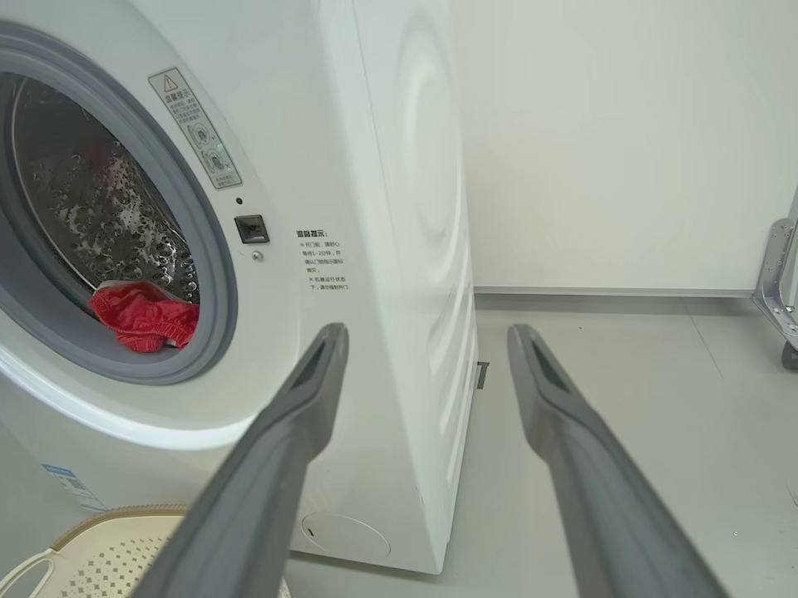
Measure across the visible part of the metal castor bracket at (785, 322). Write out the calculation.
Real span ≈ 25.5 cm
Edge pixels: (768, 237), (795, 369)
Apparent span = sqrt((795 - 768)^2 + (369 - 237)^2) = 135 px
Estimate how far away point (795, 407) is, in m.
0.645
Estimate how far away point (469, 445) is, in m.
0.690
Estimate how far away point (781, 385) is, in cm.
68.9
